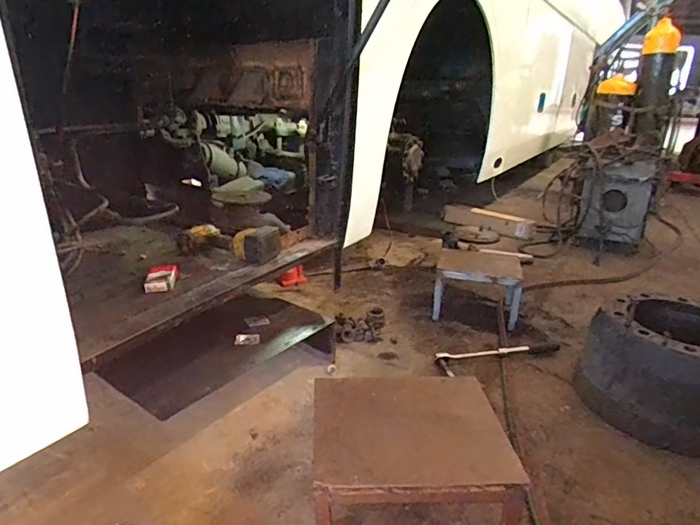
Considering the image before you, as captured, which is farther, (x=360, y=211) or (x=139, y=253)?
(x=360, y=211)

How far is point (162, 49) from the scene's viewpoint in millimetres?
1581

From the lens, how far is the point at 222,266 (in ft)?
4.032

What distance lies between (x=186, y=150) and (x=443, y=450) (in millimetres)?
1755

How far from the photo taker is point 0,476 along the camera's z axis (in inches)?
41.36

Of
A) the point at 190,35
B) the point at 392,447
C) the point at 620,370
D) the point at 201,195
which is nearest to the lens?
the point at 392,447

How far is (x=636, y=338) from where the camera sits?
125.8cm

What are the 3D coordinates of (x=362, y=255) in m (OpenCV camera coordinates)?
(0.064, -0.039, 2.476)

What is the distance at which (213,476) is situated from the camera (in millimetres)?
1078

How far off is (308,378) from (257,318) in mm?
238

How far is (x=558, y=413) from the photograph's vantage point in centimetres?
132.3

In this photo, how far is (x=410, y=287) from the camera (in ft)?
6.886

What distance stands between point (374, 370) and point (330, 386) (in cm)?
55.4

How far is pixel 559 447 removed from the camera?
1.192 metres

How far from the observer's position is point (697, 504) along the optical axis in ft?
3.525

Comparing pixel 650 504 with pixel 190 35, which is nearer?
pixel 650 504

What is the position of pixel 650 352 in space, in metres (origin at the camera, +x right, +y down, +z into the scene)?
(0.790, 0.236, 1.247)

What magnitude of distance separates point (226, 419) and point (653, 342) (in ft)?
3.740

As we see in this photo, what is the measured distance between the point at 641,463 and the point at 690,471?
4.93 inches

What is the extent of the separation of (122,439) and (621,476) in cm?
120.4

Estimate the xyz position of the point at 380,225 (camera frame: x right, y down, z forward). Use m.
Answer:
(0.151, -0.182, 2.332)

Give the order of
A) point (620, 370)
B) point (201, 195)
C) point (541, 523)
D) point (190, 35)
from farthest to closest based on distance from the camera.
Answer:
point (201, 195), point (190, 35), point (620, 370), point (541, 523)

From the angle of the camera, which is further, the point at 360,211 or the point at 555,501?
the point at 360,211
